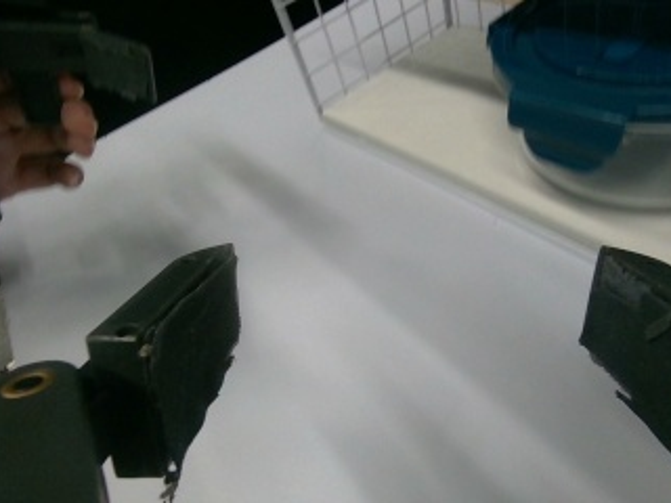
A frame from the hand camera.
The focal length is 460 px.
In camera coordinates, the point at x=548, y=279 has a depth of 21.5 cm.
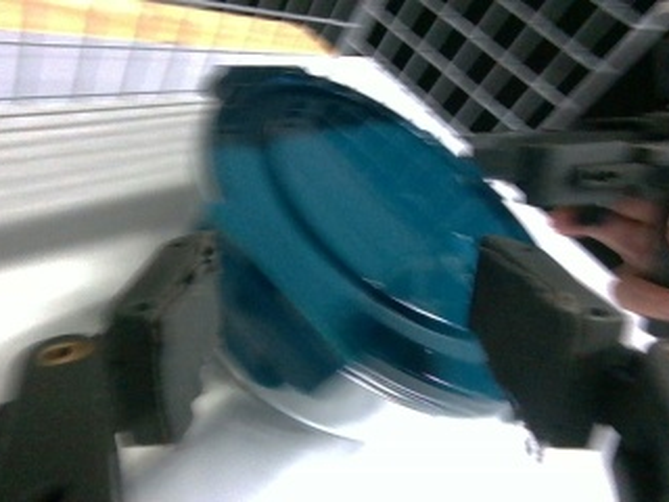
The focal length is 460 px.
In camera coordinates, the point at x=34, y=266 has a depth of 14.3 cm.
